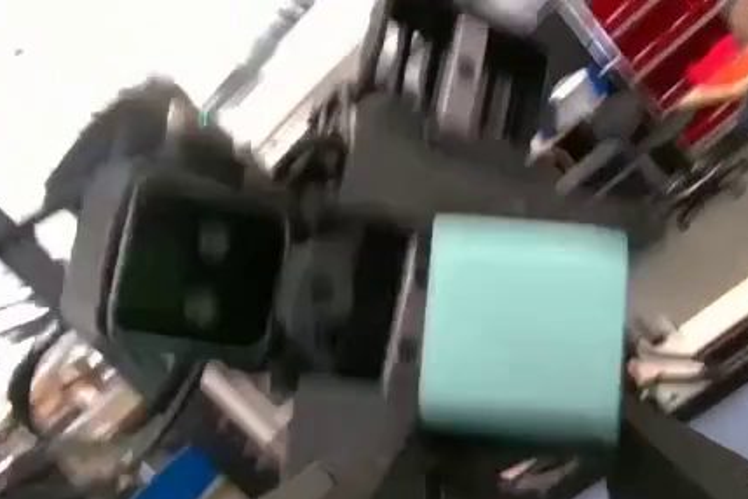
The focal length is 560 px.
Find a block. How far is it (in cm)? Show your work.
Pixel: (529, 276)
Edges: (516, 440), (531, 223)
Size in the image = sqrt((531 - 516)^2 + (440 - 223)^2) = 218 px
Actual size: about 3.6 cm
Depth = focal length * actual size / size in the image = 560 * 3.6 / 218 = 9.2 cm
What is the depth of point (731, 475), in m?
0.07
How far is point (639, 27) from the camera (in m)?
3.29
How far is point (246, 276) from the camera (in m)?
0.16
